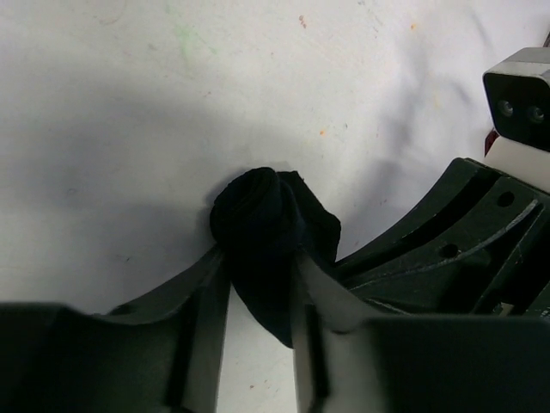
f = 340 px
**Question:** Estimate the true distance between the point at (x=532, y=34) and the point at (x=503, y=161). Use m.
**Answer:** 0.347 metres

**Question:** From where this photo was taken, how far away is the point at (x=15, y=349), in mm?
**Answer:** 33 millimetres

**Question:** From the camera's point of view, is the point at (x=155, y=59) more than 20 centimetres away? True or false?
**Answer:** false

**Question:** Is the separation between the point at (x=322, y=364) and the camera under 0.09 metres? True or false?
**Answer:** true

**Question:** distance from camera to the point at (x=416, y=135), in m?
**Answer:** 0.266 metres

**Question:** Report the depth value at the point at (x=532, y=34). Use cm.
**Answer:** 40.6 centimetres

